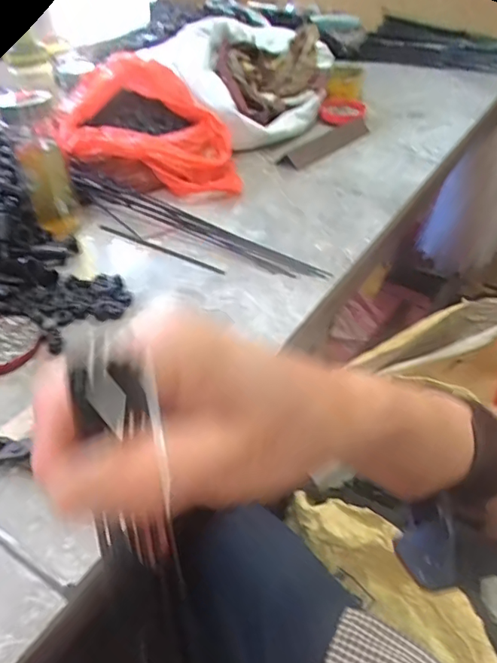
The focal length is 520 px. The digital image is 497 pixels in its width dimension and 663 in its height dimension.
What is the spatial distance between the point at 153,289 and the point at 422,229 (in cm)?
120.6

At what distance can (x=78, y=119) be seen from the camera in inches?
30.93

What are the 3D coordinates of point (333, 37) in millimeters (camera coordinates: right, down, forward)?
(218, -751, 1326)

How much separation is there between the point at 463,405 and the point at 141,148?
0.62 meters

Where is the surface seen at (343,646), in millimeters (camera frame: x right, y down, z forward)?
(83, 275, 454)

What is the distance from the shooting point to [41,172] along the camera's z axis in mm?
651

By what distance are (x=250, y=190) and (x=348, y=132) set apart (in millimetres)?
298

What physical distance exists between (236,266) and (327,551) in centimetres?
34.4

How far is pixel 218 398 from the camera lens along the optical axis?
176 mm

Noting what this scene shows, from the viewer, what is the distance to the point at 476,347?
739 millimetres

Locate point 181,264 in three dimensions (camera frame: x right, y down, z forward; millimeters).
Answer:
(-83, -83, 649)

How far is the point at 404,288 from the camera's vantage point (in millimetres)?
1710

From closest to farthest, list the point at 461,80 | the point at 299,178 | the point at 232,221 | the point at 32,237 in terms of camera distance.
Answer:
the point at 32,237 < the point at 232,221 < the point at 299,178 < the point at 461,80

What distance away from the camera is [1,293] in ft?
1.93

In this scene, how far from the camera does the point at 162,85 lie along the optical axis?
0.86m

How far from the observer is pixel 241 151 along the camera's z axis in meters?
0.91

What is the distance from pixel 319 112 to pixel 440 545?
2.980 feet

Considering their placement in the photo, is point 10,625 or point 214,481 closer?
point 214,481

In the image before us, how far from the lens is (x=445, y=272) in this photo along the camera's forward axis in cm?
161.6

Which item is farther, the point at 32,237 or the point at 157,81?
the point at 157,81

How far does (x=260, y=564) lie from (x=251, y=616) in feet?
0.14

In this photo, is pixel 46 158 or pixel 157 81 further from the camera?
pixel 157 81

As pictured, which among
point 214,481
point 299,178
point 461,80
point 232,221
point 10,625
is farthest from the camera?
point 461,80
